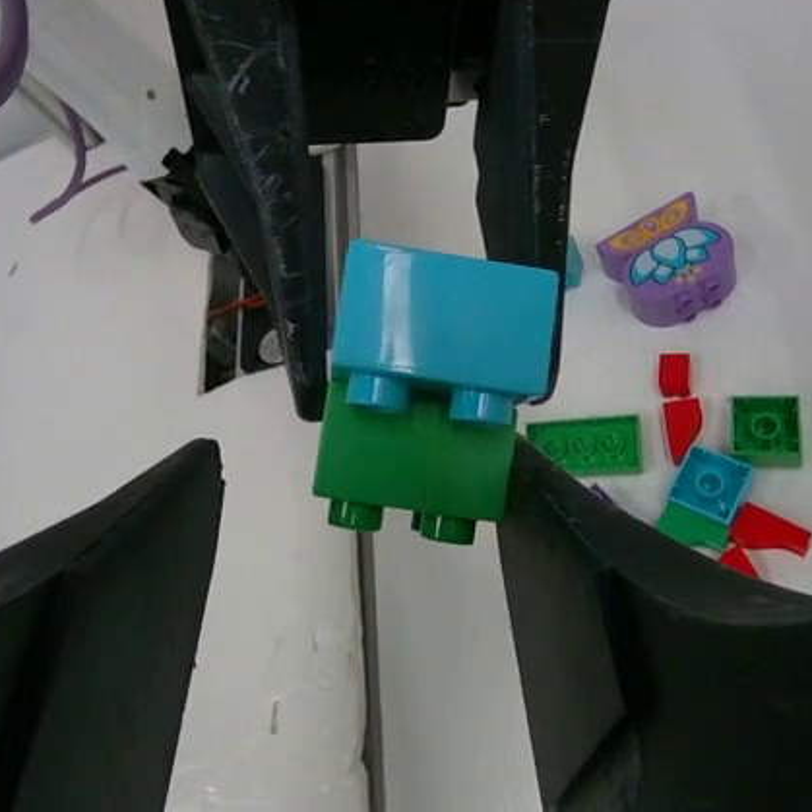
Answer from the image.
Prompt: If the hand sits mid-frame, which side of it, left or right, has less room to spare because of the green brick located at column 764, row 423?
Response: right

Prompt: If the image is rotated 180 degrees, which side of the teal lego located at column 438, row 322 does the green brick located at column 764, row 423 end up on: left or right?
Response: left

